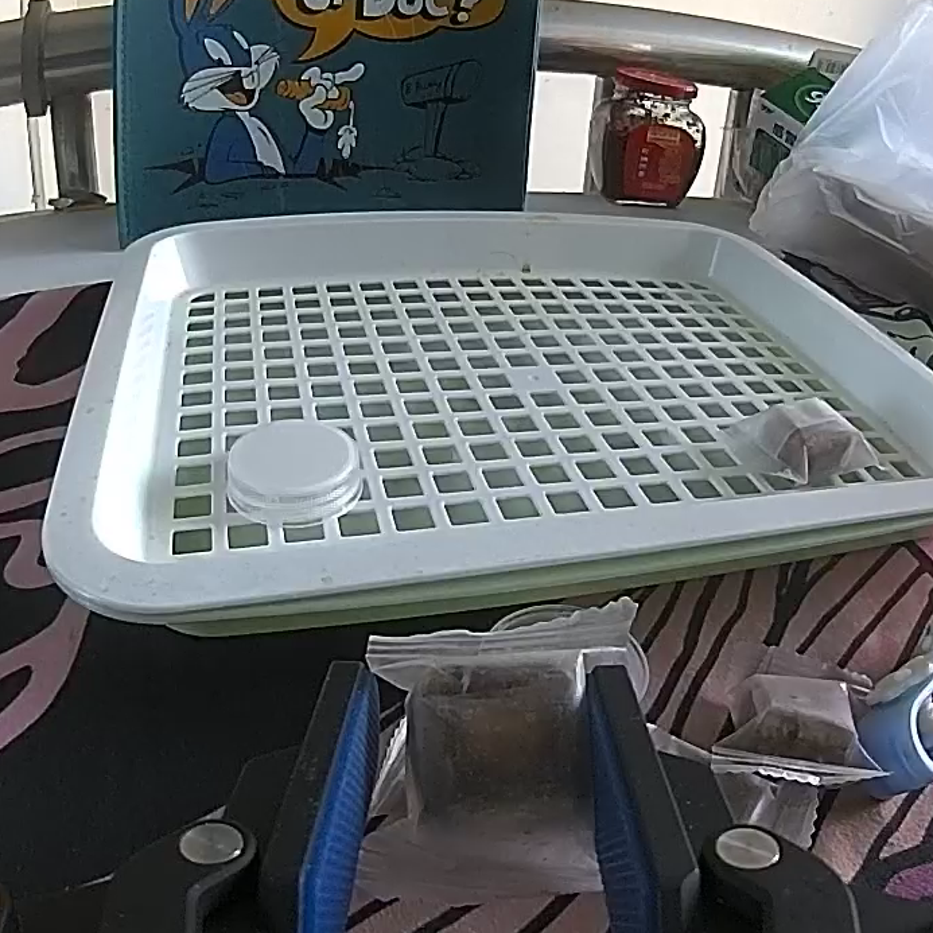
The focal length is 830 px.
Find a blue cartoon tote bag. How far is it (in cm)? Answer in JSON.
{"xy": [333, 3], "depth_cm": 42.2}
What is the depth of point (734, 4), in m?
1.613
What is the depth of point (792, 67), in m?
0.610
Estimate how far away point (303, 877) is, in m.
0.073
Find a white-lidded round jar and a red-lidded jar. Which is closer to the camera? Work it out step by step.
White-lidded round jar: at (295, 470), depth ≈ 22.9 cm
Red-lidded jar: at (652, 137), depth ≈ 55.6 cm
Comparison: 22.9 < 55.6
Answer: white-lidded round jar
